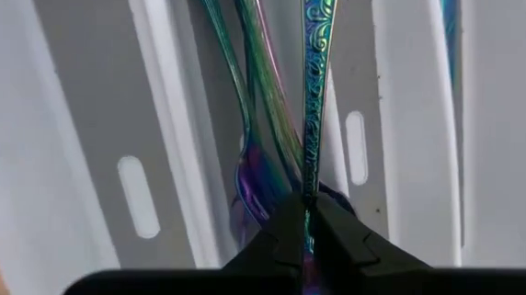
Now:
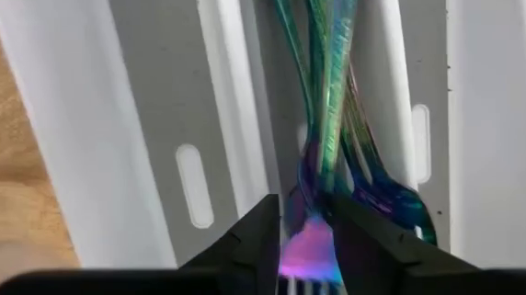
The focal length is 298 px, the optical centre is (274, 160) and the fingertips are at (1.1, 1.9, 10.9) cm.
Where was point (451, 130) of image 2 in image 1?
[383, 134]
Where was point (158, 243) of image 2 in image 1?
[100, 254]
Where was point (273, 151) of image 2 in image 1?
[217, 162]
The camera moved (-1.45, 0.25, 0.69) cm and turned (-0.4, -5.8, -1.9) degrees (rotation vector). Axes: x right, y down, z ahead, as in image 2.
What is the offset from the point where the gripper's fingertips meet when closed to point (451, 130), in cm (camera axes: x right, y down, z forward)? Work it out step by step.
In image 1: (383, 134)
Lens distortion: small
With the camera's turn undone = (383, 134) rotated by (0.4, 5.8, 1.9) degrees = (420, 135)
Parallax in x = 420 - 451 = -31 px
Pixels from centre = 420 - 274 = 146 px
Depth = (focal length * move right - pixels from centre * move ahead) / parallax = (298 * (-1.45) - 146 * 0.69) / (-31) = (-432.1 - 100.74) / (-31) = -532.84 / (-31) = 17.2 cm
Right of the camera = (x - centre x) * depth / focal length = (451 - 274) * 17.2 / 298 = 10.2 cm
Down from the camera = (y - centre y) * depth / focal length = (130 - 160) * 17.2 / 298 = -1.7 cm
Offset = (right, down, depth) - fingertips = (10.2, -1.7, 17.2) - (1.1, 1.9, 10.9) = (9.1, -3.6, 6.3) cm
Would the fingertips close on that exact spot? no
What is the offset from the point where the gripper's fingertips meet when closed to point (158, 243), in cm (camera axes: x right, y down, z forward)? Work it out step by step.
In image 1: (100, 254)
Lens distortion: small
With the camera's turn undone = (100, 254) rotated by (0.4, 5.8, 1.9) degrees = (136, 242)
Parallax in x = 136 - 158 = -22 px
Pixels from centre = 136 - 274 = -138 px
Depth = (focal length * move right - pixels from centre * move ahead) / parallax = (298 * (-1.45) - (-138) * 0.69) / (-22) = (-432.1 - (-95.22)) / (-22) = -336.88 / (-22) = 15.3 cm
Right of the camera = (x - centre x) * depth / focal length = (158 - 274) * 15.3 / 298 = -6.0 cm
Down from the camera = (y - centre y) * depth / focal length = (243 - 160) * 15.3 / 298 = 4.3 cm
Offset = (right, down, depth) - fingertips = (-6.0, 4.3, 15.3) - (1.1, 1.9, 10.9) = (-7.1, 2.4, 4.4) cm
Would the fingertips close on that exact spot? no
